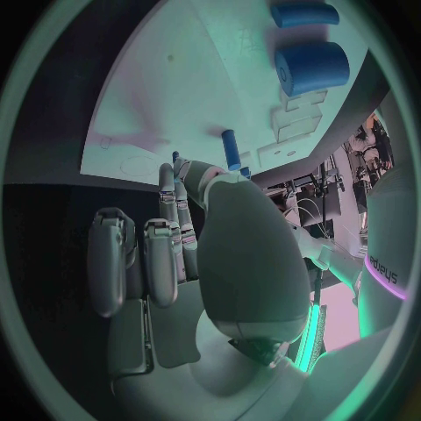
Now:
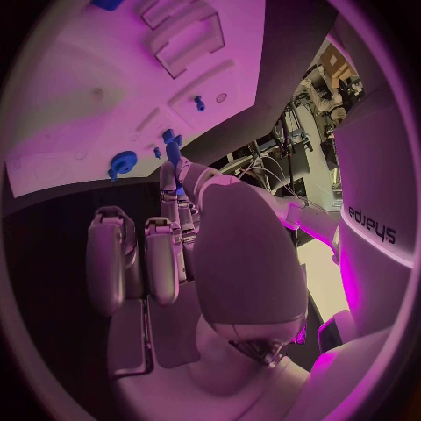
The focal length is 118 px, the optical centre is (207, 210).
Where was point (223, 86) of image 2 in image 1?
[296, 146]
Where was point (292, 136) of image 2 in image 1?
[327, 175]
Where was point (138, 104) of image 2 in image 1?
[240, 146]
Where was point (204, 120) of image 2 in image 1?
[271, 164]
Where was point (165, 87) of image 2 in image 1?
[263, 140]
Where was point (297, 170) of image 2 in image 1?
[329, 211]
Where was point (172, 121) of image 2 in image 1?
[252, 162]
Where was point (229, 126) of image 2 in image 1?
[283, 169]
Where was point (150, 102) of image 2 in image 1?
[248, 147]
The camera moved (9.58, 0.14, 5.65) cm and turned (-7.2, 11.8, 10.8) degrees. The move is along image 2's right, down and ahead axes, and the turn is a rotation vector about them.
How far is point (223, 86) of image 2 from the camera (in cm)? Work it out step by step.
Match in image 1: (296, 146)
Lens distortion: too large to triangulate
Estimated depth ~ 15.7 cm
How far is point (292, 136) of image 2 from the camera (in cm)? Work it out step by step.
Match in image 1: (327, 175)
Lens distortion: too large to triangulate
Estimated depth ~ 106.2 cm
